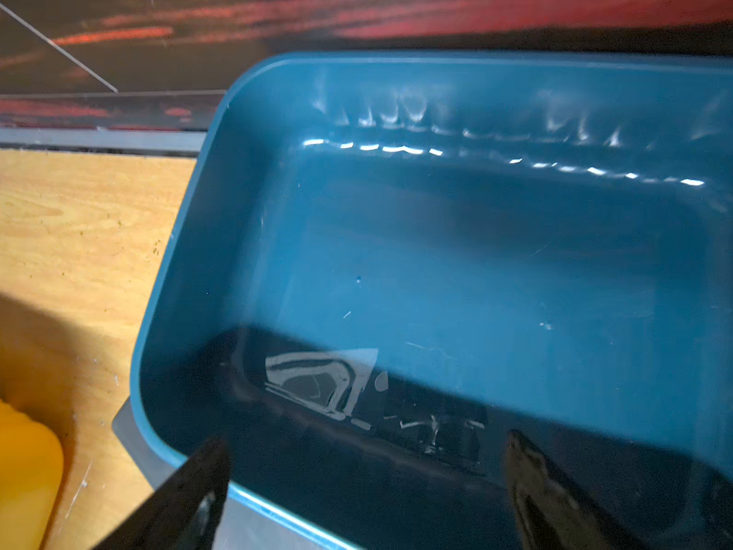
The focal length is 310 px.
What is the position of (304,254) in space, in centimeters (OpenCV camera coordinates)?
(-5.1, -1.6, 25.1)

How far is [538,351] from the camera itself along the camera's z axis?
0.203 meters

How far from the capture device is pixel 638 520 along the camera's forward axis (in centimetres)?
17.4

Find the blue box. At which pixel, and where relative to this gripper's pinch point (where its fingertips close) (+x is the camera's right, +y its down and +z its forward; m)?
(437,228), offset (0.051, -0.082, 0.137)

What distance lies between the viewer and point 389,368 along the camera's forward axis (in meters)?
0.217

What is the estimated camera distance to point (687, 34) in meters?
0.155

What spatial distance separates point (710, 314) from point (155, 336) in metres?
0.335

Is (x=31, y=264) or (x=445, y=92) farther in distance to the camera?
(x=31, y=264)

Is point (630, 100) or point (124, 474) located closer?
point (630, 100)

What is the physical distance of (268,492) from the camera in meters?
0.156

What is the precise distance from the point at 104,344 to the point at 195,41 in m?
0.255

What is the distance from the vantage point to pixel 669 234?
200 mm

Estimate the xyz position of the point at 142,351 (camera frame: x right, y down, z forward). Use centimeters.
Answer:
(-13.6, 4.3, 18.2)

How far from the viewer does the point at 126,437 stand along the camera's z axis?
0.224 m

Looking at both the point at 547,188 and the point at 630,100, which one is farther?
the point at 547,188

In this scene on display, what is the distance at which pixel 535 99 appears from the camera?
18.2 centimetres

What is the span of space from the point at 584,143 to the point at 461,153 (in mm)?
75

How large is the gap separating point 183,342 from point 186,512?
15.5 cm
